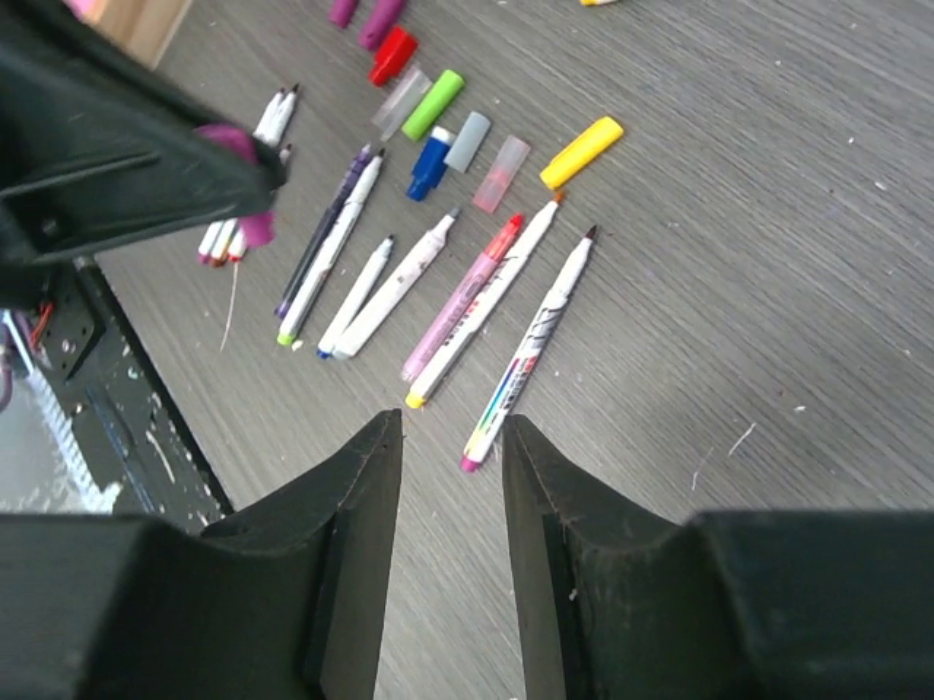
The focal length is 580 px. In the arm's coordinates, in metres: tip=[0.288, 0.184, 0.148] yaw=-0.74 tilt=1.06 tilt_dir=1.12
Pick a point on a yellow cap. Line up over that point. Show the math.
Yellow cap: at (604, 131)
Going straight down, the gripper lands at: (588, 423)
Gap right in the image ~ 0.017 m
Gap up in the image ~ 0.133 m
Image right, in the arm's axes = (cos(yaw), sin(yaw)) = (cos(-0.74), sin(-0.74)) = (0.738, -0.674)
Image up, in the arm's axes = (-sin(yaw), cos(yaw)) = (0.674, 0.738)
Move = gap right * image right + gap up * image up = 0.017 * (0.738, -0.674) + 0.133 * (0.674, 0.738) = (0.102, 0.087) m
New position = tip + move = (0.288, 0.184) + (0.102, 0.087) = (0.390, 0.271) m
Distance to move = sqrt(0.102**2 + 0.087**2) = 0.134 m
Lined up before the move (within 0.02 m)? 0.134 >= 0.02, so no
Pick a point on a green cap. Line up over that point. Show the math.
Green cap: at (445, 88)
Going straight down, the gripper lands at: (588, 423)
Gap right in the image ~ -0.066 m
Gap up in the image ~ 0.179 m
Image right, in the arm's axes = (cos(yaw), sin(yaw)) = (cos(-0.74), sin(-0.74)) = (0.738, -0.674)
Image up, in the arm's axes = (-sin(yaw), cos(yaw)) = (0.674, 0.738)
Move = gap right * image right + gap up * image up = -0.066 * (0.738, -0.674) + 0.179 * (0.674, 0.738) = (0.072, 0.177) m
New position = tip + move = (0.288, 0.184) + (0.072, 0.177) = (0.360, 0.361) m
Distance to move = sqrt(0.072**2 + 0.177**2) = 0.191 m
Lined up before the move (within 0.02 m)? 0.191 >= 0.02, so no
